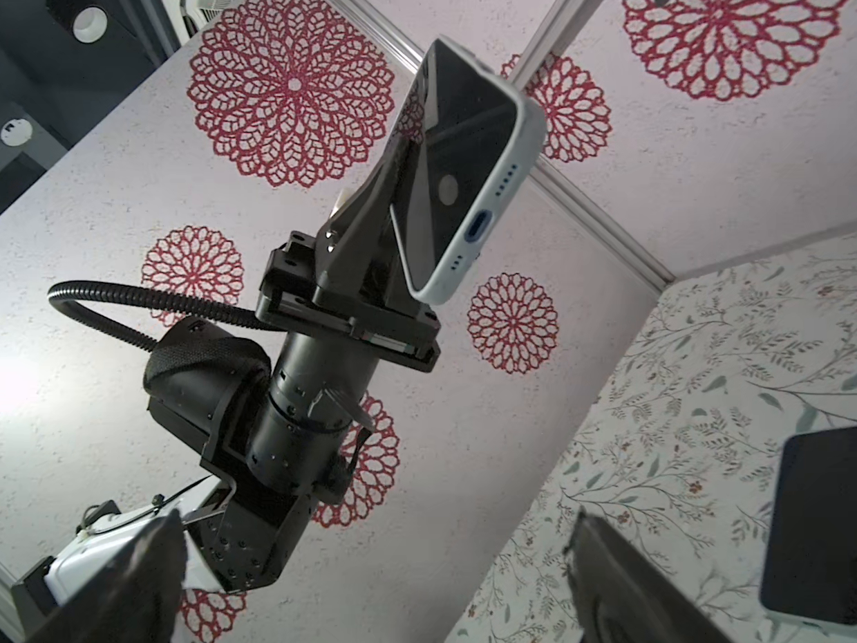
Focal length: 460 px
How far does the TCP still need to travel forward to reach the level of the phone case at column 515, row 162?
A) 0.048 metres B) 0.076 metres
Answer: B
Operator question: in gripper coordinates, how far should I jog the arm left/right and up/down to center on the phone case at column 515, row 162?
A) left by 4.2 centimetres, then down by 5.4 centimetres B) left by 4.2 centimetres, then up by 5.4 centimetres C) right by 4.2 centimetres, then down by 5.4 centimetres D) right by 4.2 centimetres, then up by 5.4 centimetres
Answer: D
